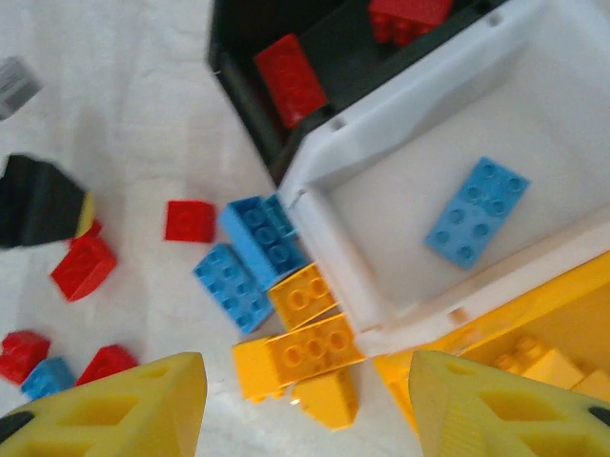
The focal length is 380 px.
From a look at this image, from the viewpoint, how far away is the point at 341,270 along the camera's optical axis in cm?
22.5

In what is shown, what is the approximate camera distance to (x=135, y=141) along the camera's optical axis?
333 millimetres

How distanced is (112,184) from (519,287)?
0.323 m

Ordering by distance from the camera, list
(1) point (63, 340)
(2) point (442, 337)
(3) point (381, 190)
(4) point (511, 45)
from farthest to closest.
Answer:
(1) point (63, 340) > (3) point (381, 190) > (4) point (511, 45) > (2) point (442, 337)

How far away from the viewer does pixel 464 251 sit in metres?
0.224

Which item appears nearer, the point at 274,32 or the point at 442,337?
the point at 442,337

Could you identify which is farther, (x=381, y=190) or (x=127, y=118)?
(x=127, y=118)

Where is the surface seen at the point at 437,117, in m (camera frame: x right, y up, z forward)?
(0.090, 0.074, 0.244)

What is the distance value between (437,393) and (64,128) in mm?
405

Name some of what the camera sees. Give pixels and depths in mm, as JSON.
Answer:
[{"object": "yellow-orange bin", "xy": [534, 314], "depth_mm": 160}, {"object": "black bin", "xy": [243, 67], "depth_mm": 267}, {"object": "white bin", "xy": [353, 181], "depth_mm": 269}]

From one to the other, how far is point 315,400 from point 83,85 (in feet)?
1.158

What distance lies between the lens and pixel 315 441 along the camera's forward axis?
0.260 m

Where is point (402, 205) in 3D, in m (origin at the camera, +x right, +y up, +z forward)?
(0.070, 0.017, 0.258)

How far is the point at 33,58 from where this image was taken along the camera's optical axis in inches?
15.04

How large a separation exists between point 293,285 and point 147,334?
141 millimetres

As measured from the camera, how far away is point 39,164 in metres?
0.244

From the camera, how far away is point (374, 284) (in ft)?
0.782

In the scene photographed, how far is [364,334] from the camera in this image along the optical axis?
219 millimetres
